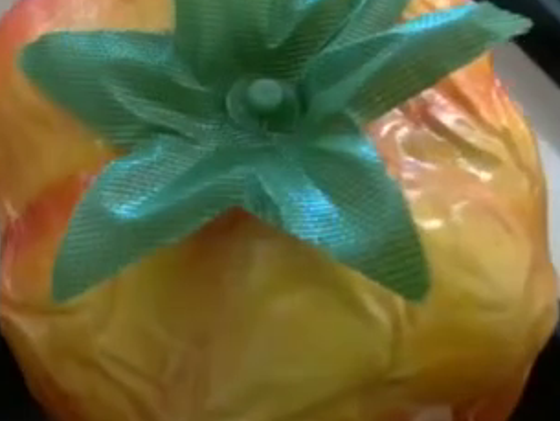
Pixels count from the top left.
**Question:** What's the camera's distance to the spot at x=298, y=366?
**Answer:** It's about 2.5 inches away.

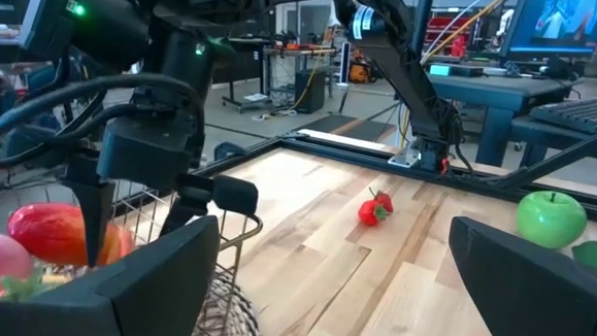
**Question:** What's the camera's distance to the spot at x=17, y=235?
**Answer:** It's about 12.6 inches away.

